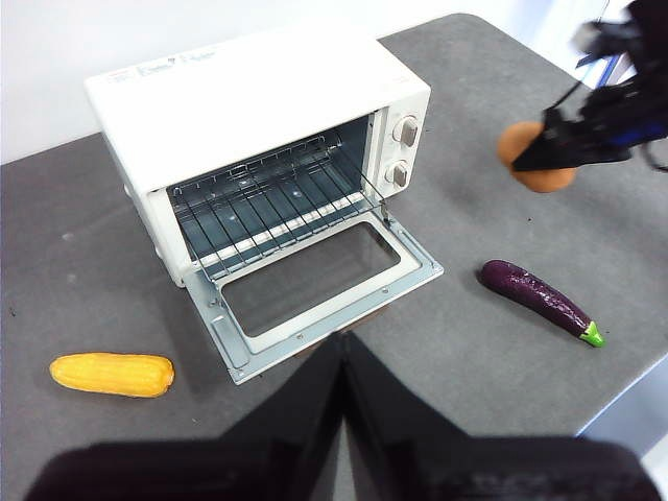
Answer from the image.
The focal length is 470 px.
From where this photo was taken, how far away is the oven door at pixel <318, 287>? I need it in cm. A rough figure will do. ~64 centimeters
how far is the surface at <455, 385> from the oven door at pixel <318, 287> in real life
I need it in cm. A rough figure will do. ~21 centimeters
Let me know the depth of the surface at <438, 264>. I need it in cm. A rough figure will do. ~61 centimeters
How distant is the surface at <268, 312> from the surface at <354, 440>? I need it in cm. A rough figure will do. ~52 centimeters
